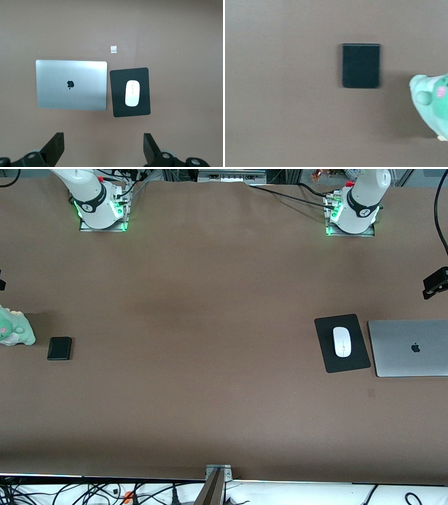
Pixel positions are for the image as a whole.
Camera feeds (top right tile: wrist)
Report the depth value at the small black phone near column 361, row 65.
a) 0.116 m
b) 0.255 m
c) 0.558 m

c

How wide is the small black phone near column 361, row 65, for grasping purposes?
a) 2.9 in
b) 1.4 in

a

